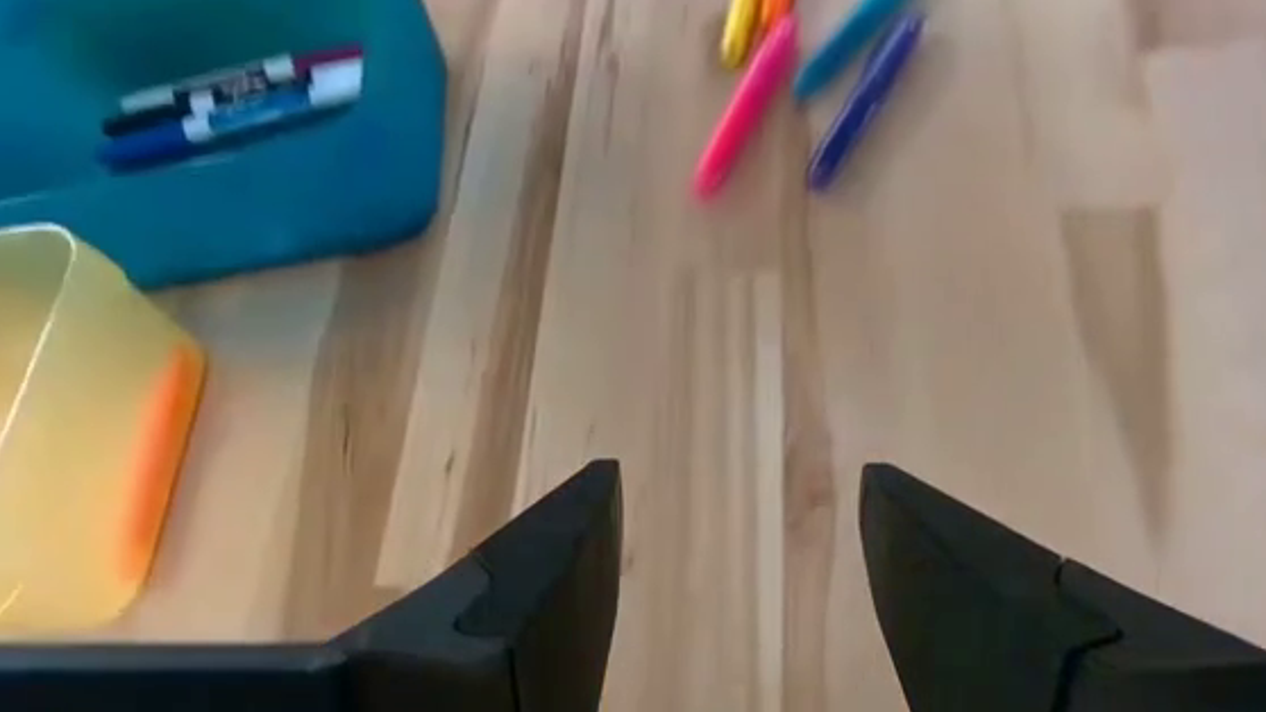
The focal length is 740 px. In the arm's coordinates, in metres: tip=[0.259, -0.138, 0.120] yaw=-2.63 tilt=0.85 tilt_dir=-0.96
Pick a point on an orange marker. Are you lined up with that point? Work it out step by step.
Orange marker: pixel (157, 450)
Going straight down, the gripper lands at: (768, 633)
Error right in the picture ≈ -0.213 m
Error up in the picture ≈ 0.064 m
Picture right, in the arm's axes = (cos(yaw), sin(yaw)) = (cos(-2.63), sin(-2.63)) = (-0.872, -0.490)
Picture up, in the arm's axes = (-sin(yaw), cos(yaw)) = (0.490, -0.872)
Move = error right × picture right + error up × picture up = -0.213 × (-0.872, -0.490) + 0.064 × (0.490, -0.872) = (0.217, 0.049) m
Target = tip + move = (0.259, -0.138) + (0.217, 0.049) = (0.476, -0.089) m
Distance to move = √(0.217² + 0.049²) = 0.222 m
Lined up (within 0.02 m)? 0.222 ≥ 0.02, so no
